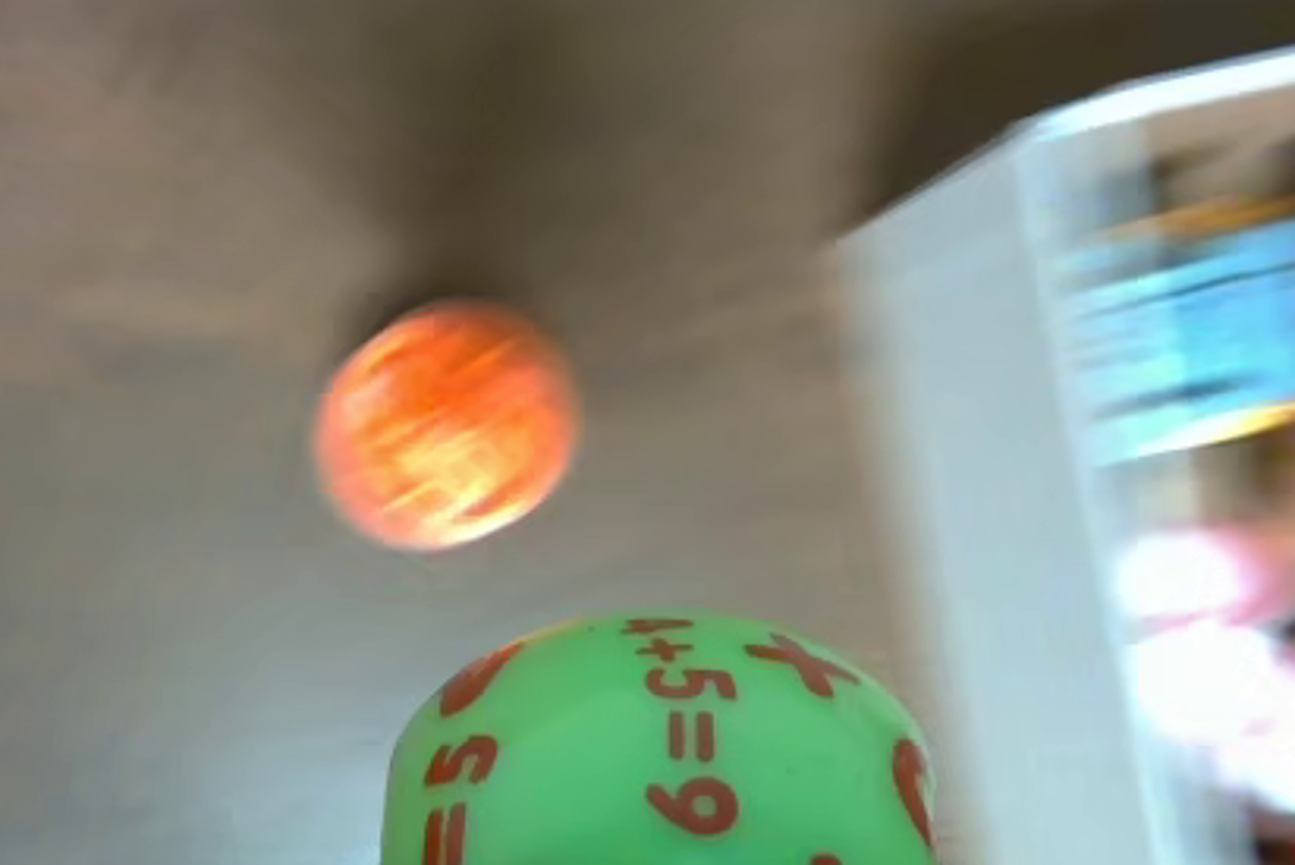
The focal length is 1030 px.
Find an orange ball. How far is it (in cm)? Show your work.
Pixel: (451, 410)
Edges: (393, 326), (496, 531)
Span in the image = √((496 - 393)² + (531 - 326)²) = 229 px
True span ≈ 5.1 cm
Distance from the camera = focal length · true span / span in the image = 1030 · 5.1 / 229 = 22.9 cm
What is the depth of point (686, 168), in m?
0.260
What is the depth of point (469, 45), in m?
0.247
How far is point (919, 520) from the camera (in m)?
0.273
